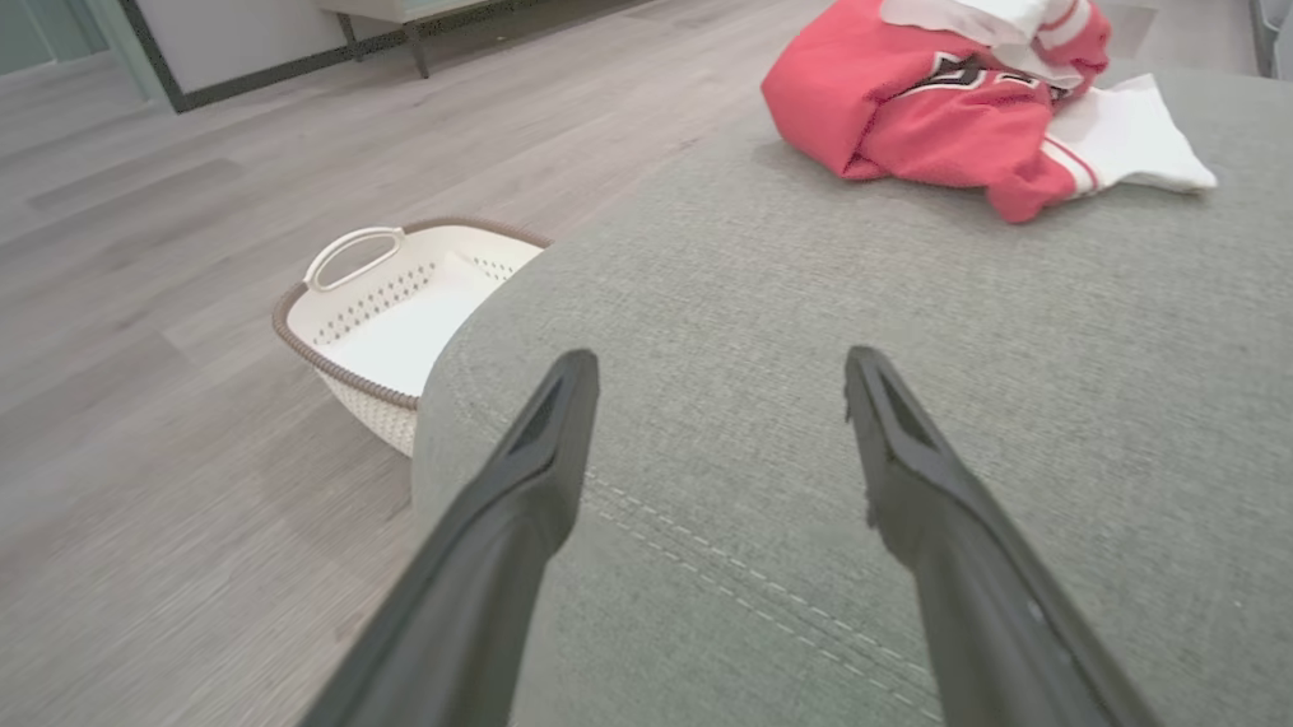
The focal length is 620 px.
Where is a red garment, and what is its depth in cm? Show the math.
Pixel: (897, 101)
Endpoints: (765, 98), (1054, 109)
Size in the image = sqrt((1054 - 765)^2 + (109 - 98)^2) = 289 px
Actual size: about 13.4 cm
Depth = focal length * actual size / size in the image = 620 * 13.4 / 289 = 28.7 cm
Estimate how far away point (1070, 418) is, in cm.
18.3
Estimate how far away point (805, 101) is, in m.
0.30
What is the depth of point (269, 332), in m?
0.82
